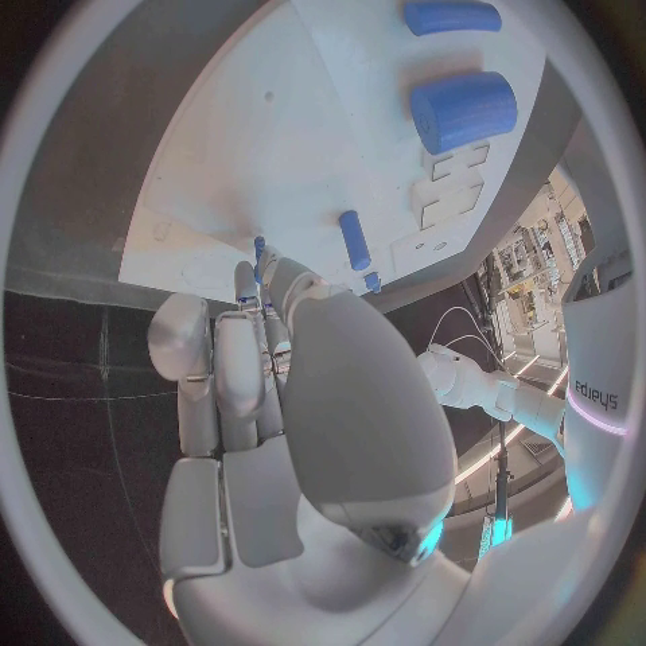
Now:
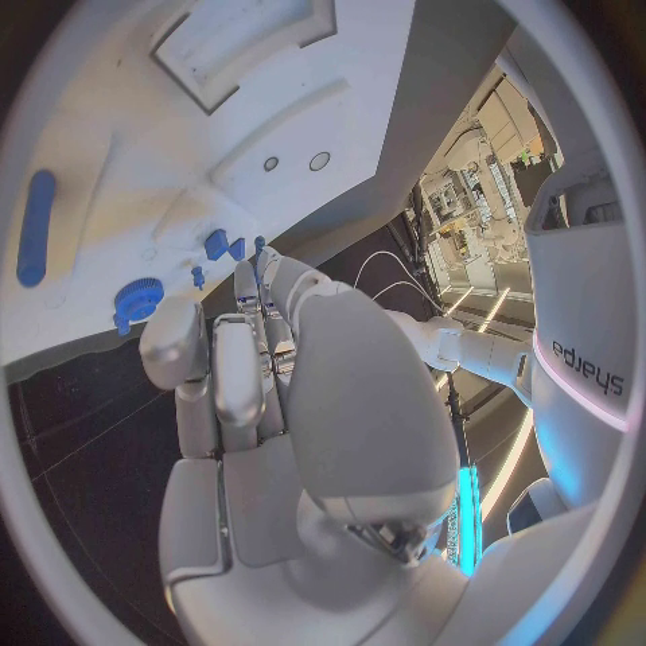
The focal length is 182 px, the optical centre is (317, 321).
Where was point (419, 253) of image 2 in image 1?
[487, 311]
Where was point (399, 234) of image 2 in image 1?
[471, 291]
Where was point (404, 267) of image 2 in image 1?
[474, 321]
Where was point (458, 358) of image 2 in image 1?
[511, 410]
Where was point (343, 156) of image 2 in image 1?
[450, 241]
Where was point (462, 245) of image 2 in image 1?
[530, 308]
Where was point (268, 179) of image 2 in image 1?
[412, 250]
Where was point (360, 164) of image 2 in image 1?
[457, 244]
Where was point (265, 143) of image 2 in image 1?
[421, 234]
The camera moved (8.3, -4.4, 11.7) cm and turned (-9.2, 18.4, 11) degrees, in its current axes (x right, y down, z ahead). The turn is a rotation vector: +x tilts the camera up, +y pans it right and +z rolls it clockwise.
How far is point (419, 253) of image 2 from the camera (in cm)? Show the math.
In image 1: (487, 311)
Lens distortion: too large to triangulate
Depth by eye ~ 61.6 cm
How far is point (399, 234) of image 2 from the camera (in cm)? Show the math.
In image 1: (471, 291)
Lens distortion: too large to triangulate
Depth by eye ~ 63.6 cm
